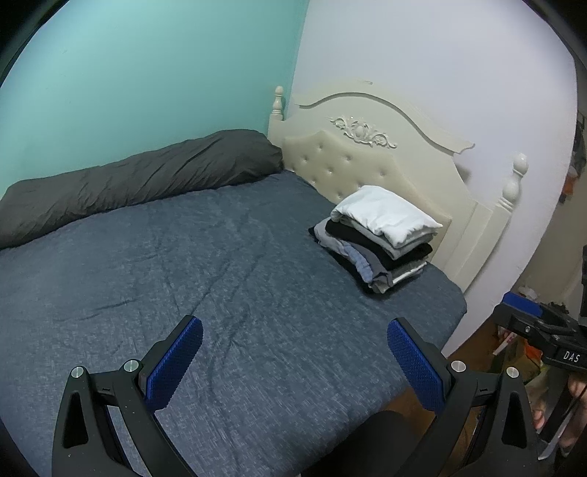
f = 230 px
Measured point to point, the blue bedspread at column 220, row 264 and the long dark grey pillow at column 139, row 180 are 24.8 inches apart.
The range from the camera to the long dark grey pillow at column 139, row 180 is 32.4 inches.
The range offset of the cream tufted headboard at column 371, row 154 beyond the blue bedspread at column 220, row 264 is 6.9 inches.
